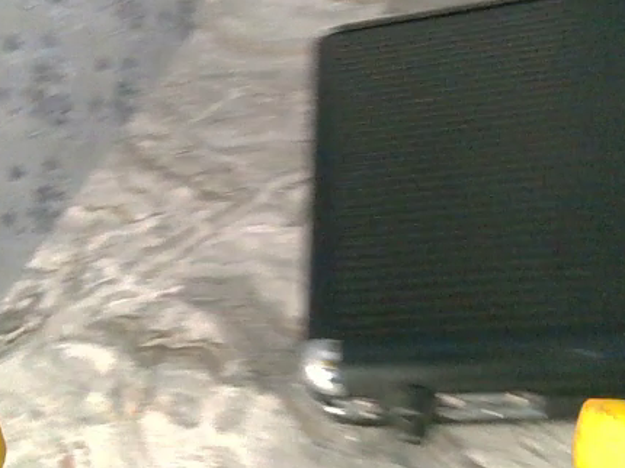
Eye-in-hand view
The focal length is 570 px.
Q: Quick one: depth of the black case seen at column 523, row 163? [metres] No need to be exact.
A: Around 0.23 metres.
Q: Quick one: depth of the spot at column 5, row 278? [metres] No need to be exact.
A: Around 0.39 metres.
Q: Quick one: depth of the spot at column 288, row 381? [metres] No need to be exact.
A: Around 0.27 metres.
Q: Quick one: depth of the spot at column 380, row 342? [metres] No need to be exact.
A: Around 0.20 metres.
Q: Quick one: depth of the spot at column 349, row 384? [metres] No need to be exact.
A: Around 0.20 metres.
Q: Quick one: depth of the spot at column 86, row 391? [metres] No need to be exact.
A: Around 0.29 metres.
